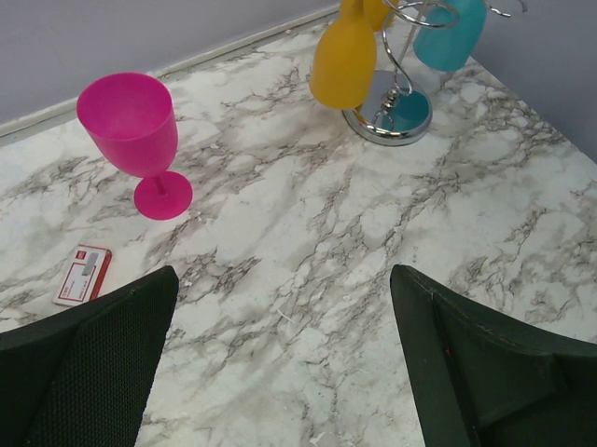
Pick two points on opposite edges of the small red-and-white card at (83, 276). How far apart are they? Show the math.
Physical size ≈ 3.9 cm
Endpoints: (68, 270), (101, 285)
Size in pixels = sqrt((101 - 68)^2 + (285 - 270)^2) = 36 px
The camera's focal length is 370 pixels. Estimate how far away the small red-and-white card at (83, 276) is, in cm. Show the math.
Depth = focal length * physical size / size in pixels = 370 * 3.9 / 36 = 40.1 cm
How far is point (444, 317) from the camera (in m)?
0.10
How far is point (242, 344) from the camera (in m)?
0.41
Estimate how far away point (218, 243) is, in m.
0.46
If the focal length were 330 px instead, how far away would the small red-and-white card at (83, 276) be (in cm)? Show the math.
Depth = focal length * physical size / size in pixels = 330 * 3.9 / 36 = 35.8 cm
